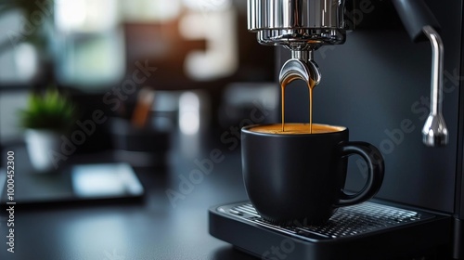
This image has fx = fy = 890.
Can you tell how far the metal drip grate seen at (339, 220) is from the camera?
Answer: From where the picture was taken, the metal drip grate seen at (339, 220) is about 26.3 in away.
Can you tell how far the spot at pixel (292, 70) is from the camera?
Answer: From where the picture was taken, the spot at pixel (292, 70) is about 25.4 in away.
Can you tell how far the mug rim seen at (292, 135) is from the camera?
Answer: From where the picture was taken, the mug rim seen at (292, 135) is about 24.7 in away.
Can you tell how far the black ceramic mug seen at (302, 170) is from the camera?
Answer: From where the picture was taken, the black ceramic mug seen at (302, 170) is about 24.8 in away.
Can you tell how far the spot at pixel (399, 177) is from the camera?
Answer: From where the picture was taken, the spot at pixel (399, 177) is about 27.9 in away.
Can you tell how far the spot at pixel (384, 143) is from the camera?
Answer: From where the picture was taken, the spot at pixel (384, 143) is about 28.3 in away.
